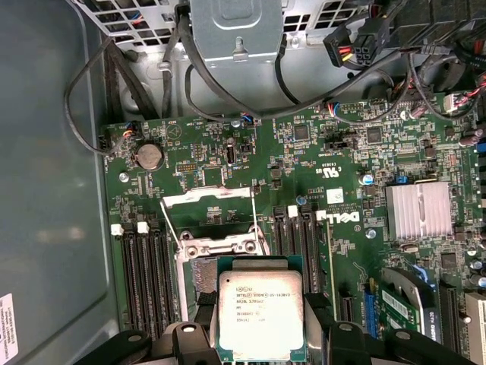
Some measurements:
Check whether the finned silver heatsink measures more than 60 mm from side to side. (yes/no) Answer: no
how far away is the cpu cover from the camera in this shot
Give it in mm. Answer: It's 243 mm away.
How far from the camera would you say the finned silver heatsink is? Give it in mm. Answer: Approximately 228 mm.
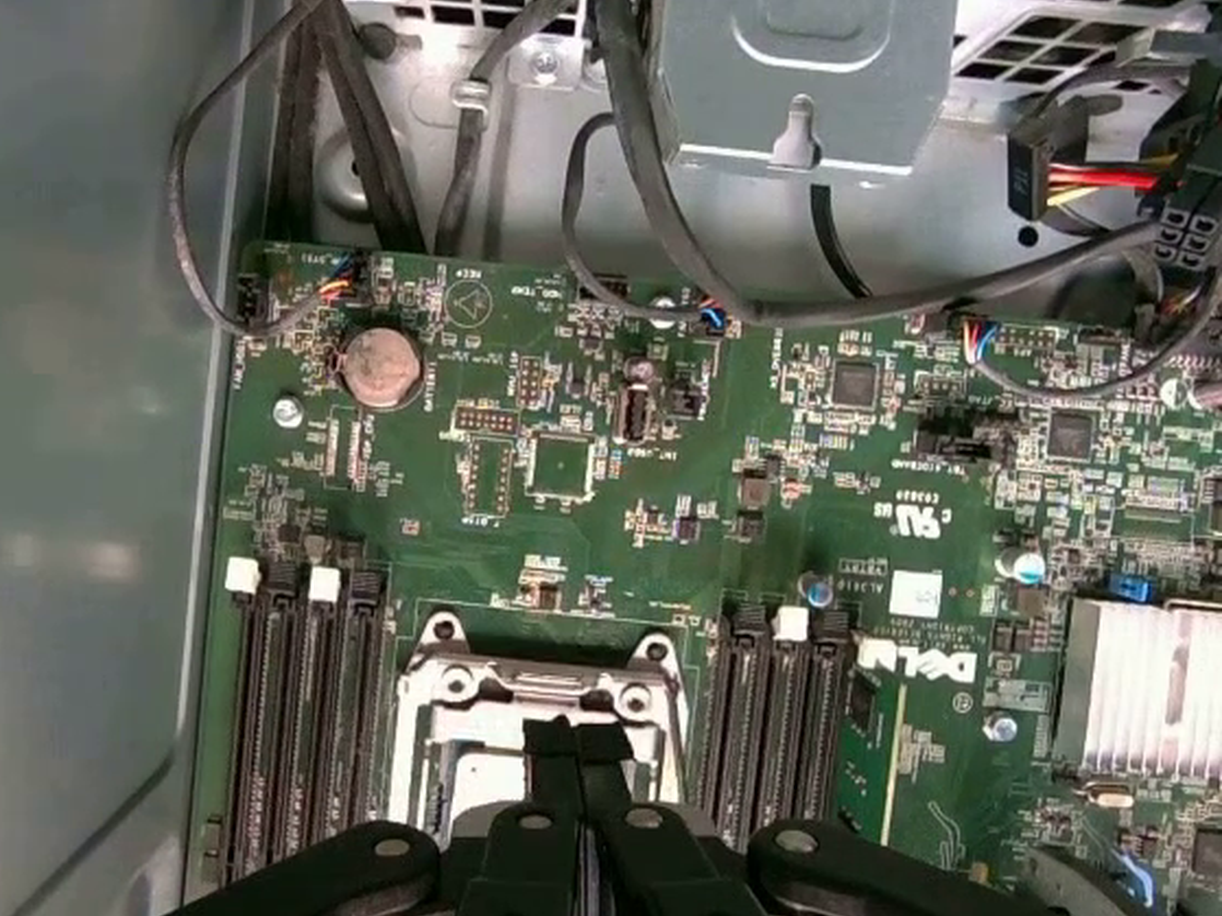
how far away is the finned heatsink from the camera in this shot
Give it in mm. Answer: It's 215 mm away.
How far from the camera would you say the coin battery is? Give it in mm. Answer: Approximately 220 mm.
